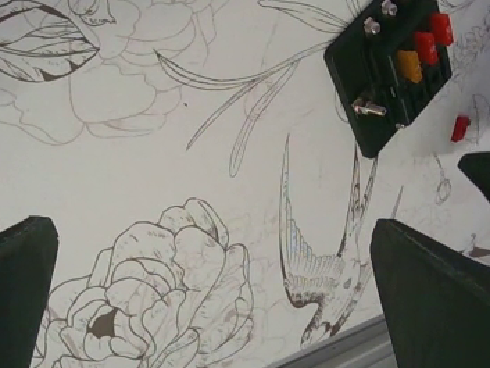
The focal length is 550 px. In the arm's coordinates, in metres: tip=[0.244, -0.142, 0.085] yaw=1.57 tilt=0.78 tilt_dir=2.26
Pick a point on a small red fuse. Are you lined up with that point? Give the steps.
Small red fuse: pixel (442, 25)
Where the gripper would land, going straight down: (72, 141)
Error right in the image ≈ 0.199 m
Error up in the image ≈ 0.026 m
Image right, in the arm's axes = (cos(yaw), sin(yaw)) = (cos(1.57), sin(1.57)) = (0.001, 1.000)
Image up, in the arm's axes = (-sin(yaw), cos(yaw)) = (-1.000, 0.001)
Move = error right · image right + error up · image up = 0.199 · (0.001, 1.000) + 0.026 · (-1.000, 0.001) = (-0.026, 0.199) m
Goal = tip + move = (0.244, -0.142) + (-0.026, 0.199) = (0.218, 0.057) m
Length of the move = √((-0.026)² + 0.199²) = 0.201 m
Lined up (within 0.02 m)? 0.201 ≥ 0.02, so no
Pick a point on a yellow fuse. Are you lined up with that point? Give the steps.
Yellow fuse: pixel (407, 57)
Where the gripper would land, going straight down: (72, 141)
Error right in the image ≈ 0.172 m
Error up in the image ≈ 0.013 m
Image right, in the arm's axes = (cos(yaw), sin(yaw)) = (cos(1.57), sin(1.57)) = (0.001, 1.000)
Image up, in the arm's axes = (-sin(yaw), cos(yaw)) = (-1.000, 0.001)
Move = error right · image right + error up · image up = 0.172 · (0.001, 1.000) + 0.013 · (-1.000, 0.001) = (-0.013, 0.172) m
Goal = tip + move = (0.244, -0.142) + (-0.013, 0.172) = (0.231, 0.030) m
Length of the move = √((-0.013)² + 0.172²) = 0.172 m
Lined up (within 0.02 m)? 0.172 ≥ 0.02, so no
